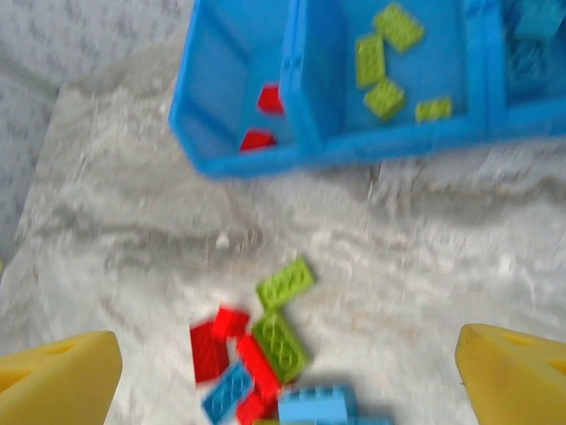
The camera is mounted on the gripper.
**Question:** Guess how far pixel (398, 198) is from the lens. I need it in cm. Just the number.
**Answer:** 34.7

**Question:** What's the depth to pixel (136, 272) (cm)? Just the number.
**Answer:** 49.0

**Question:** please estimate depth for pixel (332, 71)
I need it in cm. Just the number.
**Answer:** 37.6

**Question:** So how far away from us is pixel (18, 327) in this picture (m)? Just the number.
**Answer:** 0.583

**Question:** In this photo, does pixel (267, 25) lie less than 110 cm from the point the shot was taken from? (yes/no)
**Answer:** Yes.

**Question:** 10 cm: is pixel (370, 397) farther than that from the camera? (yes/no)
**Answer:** Yes.

